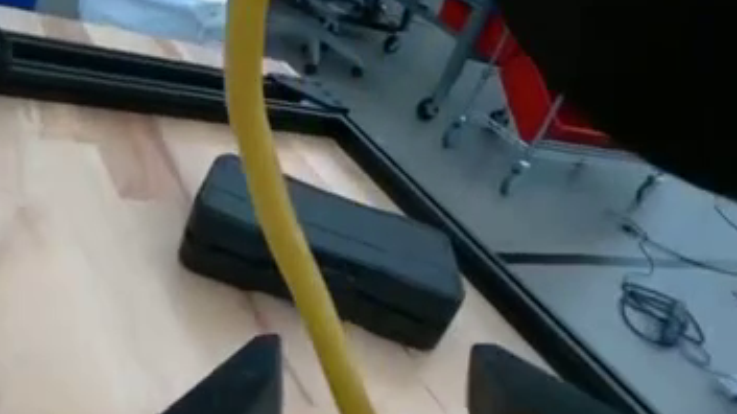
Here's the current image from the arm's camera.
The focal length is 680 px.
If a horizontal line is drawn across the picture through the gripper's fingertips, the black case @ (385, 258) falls above it.
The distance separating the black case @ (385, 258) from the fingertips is 26.5 cm.
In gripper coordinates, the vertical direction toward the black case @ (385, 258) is down.
